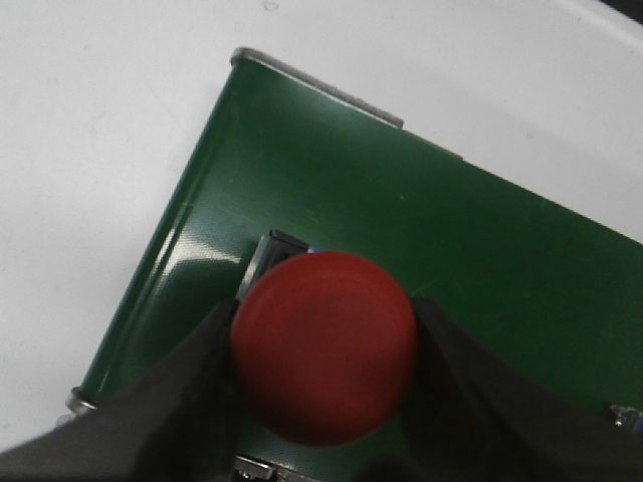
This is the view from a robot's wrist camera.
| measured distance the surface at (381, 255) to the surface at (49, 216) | 0.170 meters |
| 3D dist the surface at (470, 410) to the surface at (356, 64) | 0.254 meters |
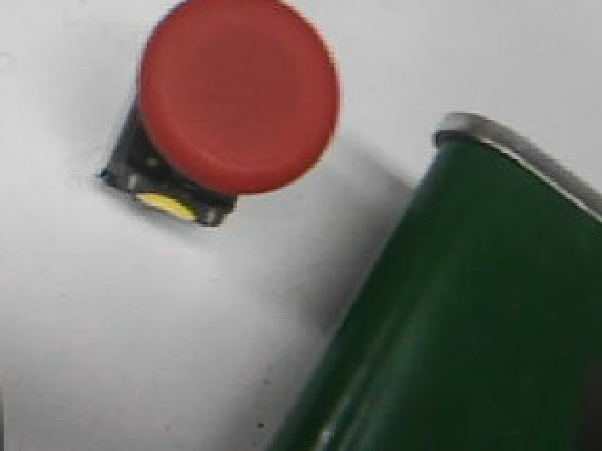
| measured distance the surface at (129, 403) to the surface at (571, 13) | 0.166 meters |
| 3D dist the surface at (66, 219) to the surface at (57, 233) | 0.004 meters |
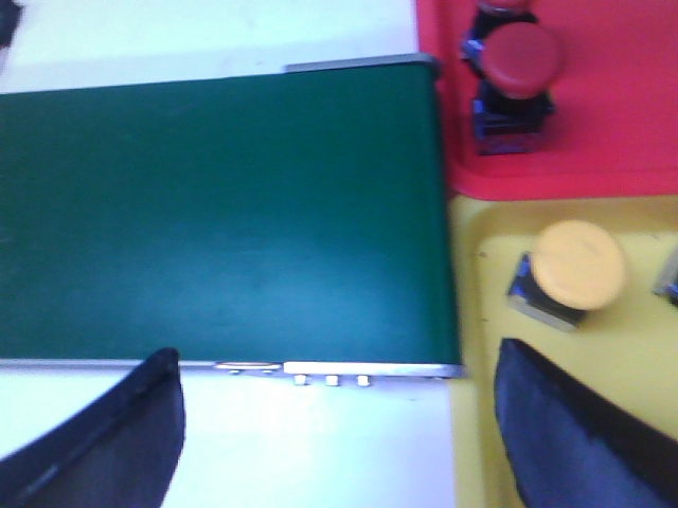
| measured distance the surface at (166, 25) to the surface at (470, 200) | 0.259 meters |
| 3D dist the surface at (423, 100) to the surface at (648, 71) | 0.162 meters |
